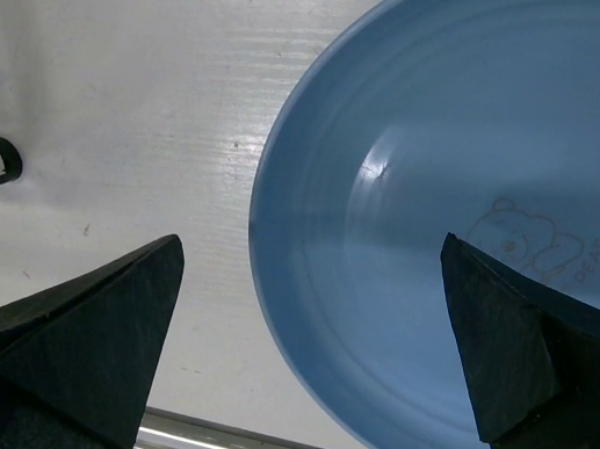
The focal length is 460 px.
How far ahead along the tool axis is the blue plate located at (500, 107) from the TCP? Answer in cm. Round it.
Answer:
4 cm
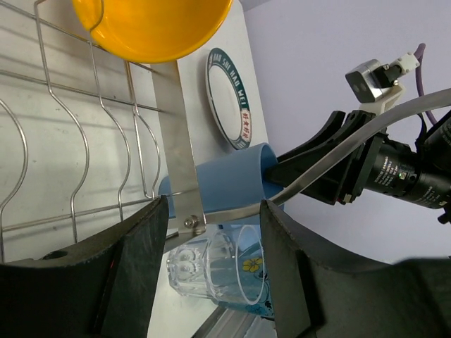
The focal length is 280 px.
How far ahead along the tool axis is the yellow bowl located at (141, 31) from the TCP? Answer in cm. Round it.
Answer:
15 cm
